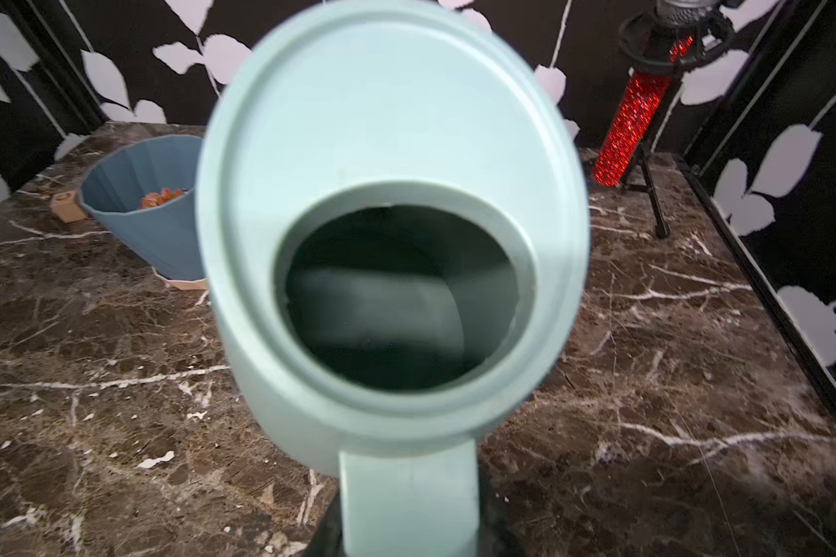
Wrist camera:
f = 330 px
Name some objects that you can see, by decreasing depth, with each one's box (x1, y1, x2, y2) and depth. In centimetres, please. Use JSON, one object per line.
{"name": "small wooden block", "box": [50, 190, 87, 223], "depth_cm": 49.2}
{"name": "black metal stand", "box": [621, 139, 671, 239], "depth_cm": 46.5}
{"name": "red glitter tube", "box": [593, 37, 693, 186], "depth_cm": 37.1}
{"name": "blue plant pot", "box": [79, 135, 204, 281], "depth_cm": 34.5}

